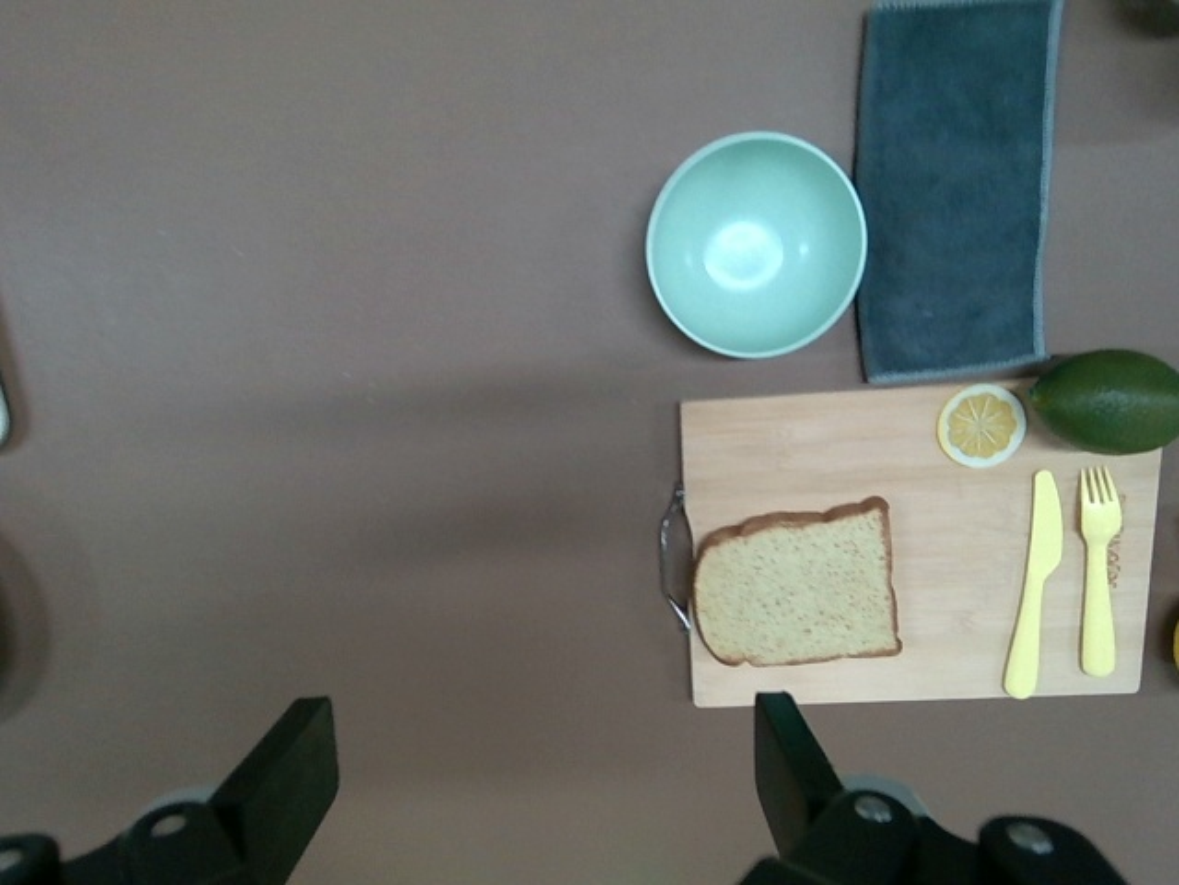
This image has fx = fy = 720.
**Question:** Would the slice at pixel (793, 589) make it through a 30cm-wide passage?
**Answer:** Yep

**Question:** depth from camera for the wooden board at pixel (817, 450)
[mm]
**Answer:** 501mm

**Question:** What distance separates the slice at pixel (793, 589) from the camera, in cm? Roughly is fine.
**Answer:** 51cm

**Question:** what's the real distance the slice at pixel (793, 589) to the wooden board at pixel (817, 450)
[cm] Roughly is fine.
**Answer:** 10cm

